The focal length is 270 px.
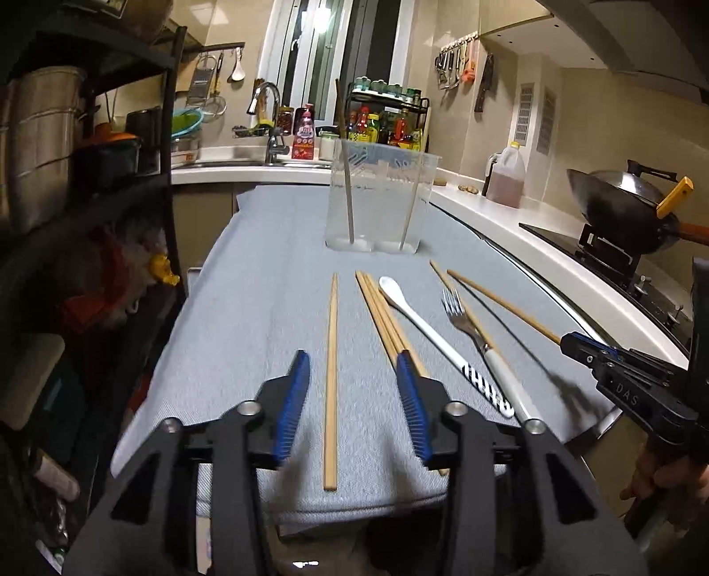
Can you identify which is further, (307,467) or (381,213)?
(381,213)

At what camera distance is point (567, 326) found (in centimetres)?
28.0

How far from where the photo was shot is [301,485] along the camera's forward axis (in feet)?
0.36

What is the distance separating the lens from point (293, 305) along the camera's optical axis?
251mm

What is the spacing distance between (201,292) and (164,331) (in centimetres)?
60.7

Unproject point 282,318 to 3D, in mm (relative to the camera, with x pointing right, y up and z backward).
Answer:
(-63, -27, -231)

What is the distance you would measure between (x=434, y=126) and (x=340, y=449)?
1352mm

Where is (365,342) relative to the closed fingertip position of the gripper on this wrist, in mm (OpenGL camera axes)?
(9, -10, -91)

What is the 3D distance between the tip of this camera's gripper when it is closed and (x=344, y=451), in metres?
0.06

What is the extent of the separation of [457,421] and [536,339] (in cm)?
25.2

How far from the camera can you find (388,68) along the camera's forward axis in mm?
1122

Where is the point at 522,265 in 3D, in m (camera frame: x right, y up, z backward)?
(0.303, 0.041, -0.427)

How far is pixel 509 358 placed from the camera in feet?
0.72

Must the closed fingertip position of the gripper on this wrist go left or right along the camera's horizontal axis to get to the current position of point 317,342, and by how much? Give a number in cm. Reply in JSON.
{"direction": "left", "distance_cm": 3.0}

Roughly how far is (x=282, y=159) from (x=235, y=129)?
0.889ft

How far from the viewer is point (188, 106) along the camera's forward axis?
3.102 feet

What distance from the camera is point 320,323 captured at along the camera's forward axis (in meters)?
0.23

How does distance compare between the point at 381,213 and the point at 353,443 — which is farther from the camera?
the point at 381,213

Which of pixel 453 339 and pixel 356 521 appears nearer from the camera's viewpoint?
pixel 356 521

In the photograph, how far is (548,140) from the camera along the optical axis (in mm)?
777

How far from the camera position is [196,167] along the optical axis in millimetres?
1005

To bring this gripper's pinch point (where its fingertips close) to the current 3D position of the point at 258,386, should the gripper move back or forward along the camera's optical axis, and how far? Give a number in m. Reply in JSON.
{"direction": "forward", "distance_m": 0.034}

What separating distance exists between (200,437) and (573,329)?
397mm

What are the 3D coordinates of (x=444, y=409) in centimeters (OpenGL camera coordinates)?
(2.7, -3.7, -7.4)

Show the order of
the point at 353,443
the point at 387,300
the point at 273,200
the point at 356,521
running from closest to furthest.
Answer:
1. the point at 356,521
2. the point at 353,443
3. the point at 387,300
4. the point at 273,200

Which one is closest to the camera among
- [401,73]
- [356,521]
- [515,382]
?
[356,521]

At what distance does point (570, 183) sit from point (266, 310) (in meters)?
0.69
